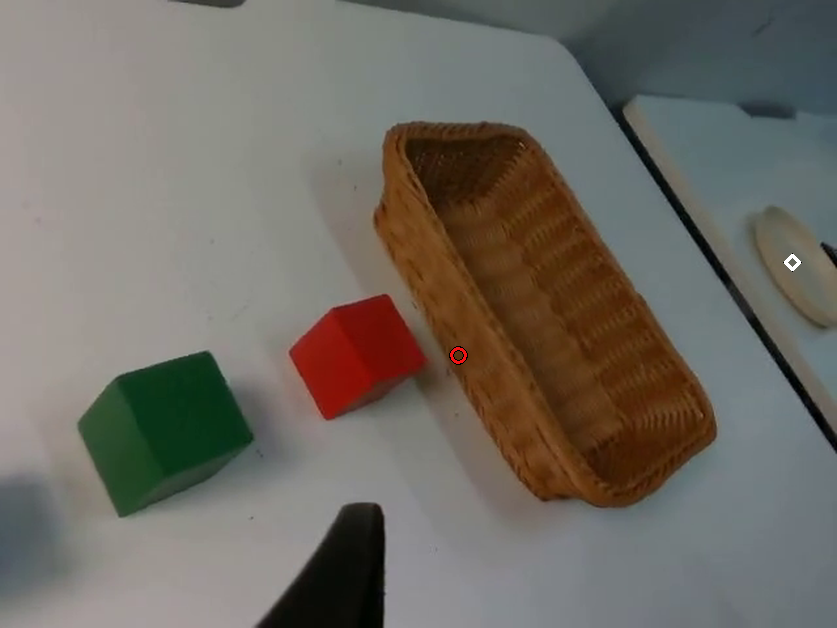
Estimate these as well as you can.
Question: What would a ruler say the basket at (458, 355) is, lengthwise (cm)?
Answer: 30.1cm

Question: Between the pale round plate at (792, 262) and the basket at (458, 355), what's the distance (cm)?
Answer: 78.3cm

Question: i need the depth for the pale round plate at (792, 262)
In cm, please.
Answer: 114.6cm

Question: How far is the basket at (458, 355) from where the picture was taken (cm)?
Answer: 55.3cm

